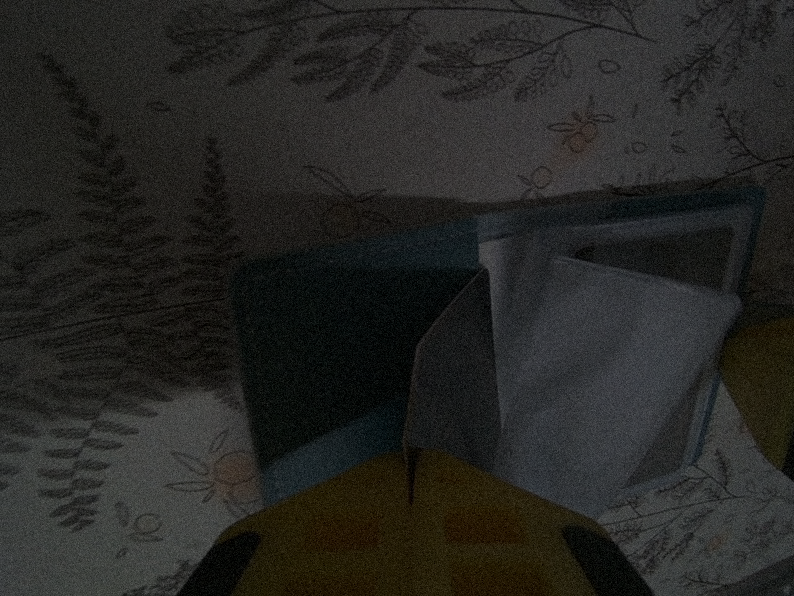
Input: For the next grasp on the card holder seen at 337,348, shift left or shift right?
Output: To center on the card holder seen at 337,348, the arm must translate left.
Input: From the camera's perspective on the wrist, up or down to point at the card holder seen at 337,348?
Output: In image space, the end effector points at the card holder seen at 337,348 after moving up.
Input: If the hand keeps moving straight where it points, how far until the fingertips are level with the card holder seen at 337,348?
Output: Moving straight along its axis, the tool tip reaches the level of the card holder seen at 337,348 after 2.3 centimetres.
